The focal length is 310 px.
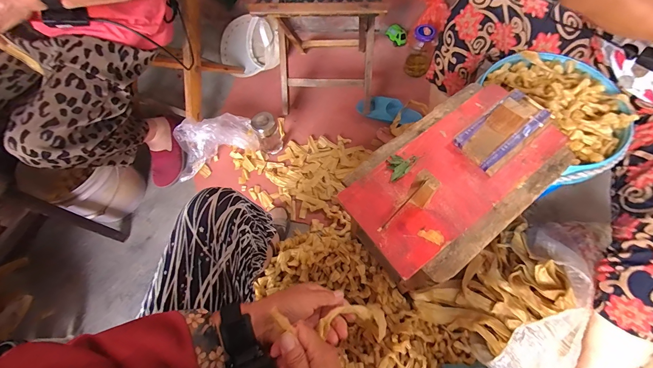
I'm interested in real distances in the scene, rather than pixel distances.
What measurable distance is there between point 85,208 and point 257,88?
667mm

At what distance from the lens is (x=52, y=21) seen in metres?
0.545

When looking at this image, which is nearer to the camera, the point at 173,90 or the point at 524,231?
the point at 524,231

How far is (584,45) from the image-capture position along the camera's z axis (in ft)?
2.205

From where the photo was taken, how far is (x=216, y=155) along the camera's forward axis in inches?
40.73

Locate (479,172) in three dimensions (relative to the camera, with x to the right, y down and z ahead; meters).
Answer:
(0.253, -0.019, 0.504)

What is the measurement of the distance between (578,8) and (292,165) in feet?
2.540

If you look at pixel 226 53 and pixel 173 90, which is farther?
pixel 226 53

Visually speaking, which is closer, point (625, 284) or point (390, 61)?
point (625, 284)

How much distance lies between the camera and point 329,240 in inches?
33.17

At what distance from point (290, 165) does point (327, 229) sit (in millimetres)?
258

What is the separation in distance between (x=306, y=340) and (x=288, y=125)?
0.869m

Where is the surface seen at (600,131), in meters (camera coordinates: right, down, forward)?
(0.546, -0.104, 0.610)

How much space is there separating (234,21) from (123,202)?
806 mm

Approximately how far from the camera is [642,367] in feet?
2.115

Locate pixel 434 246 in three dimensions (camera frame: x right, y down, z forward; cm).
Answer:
(16.3, 9.4, 46.1)

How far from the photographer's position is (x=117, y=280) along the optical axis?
88.8cm

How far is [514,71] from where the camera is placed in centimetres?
69.8

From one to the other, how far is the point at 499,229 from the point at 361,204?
8.50 inches

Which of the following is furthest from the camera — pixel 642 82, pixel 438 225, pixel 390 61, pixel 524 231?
pixel 390 61

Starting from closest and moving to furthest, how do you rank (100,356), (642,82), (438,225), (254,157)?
(100,356)
(438,225)
(642,82)
(254,157)

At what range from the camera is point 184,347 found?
32.9cm

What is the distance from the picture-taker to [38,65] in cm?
69.5
